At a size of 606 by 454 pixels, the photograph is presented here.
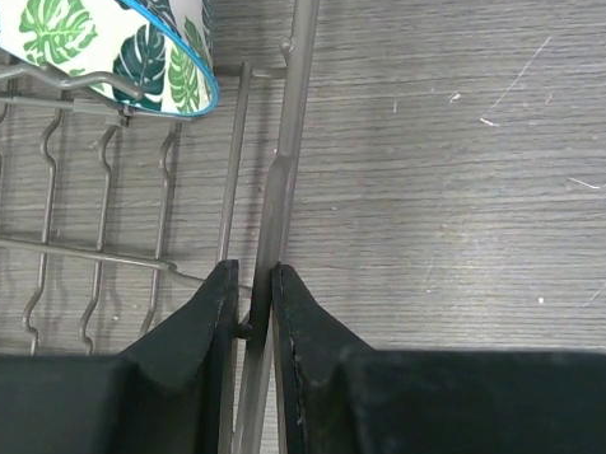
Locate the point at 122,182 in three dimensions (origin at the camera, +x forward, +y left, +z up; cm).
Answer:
(23.3, 8.6, 2.1)

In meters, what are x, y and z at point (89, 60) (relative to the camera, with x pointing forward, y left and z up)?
(0.202, 0.090, 0.071)

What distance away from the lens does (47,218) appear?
0.773ft

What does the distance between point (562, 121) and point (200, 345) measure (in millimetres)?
196

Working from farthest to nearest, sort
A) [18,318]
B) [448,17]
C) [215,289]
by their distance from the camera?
[18,318]
[448,17]
[215,289]

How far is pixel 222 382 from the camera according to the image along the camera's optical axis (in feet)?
0.297

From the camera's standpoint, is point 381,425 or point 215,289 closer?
point 381,425

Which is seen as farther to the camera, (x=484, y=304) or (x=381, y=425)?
(x=484, y=304)

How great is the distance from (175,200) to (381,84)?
108mm

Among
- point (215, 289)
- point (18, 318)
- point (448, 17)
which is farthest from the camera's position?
point (18, 318)

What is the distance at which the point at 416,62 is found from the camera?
0.221m

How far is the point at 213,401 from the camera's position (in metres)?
0.077

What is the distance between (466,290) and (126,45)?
180mm

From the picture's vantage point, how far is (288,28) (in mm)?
223

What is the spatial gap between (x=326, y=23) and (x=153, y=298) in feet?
0.493

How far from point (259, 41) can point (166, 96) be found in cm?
5.3

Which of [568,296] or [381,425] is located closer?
[381,425]

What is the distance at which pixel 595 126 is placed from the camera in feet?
0.716

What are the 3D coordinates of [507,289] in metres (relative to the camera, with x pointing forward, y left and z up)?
(0.226, -0.089, -0.027)

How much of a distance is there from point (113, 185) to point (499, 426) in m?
0.228

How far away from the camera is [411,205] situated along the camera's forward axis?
0.741 feet

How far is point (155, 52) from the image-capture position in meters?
0.197

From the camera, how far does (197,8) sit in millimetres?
143
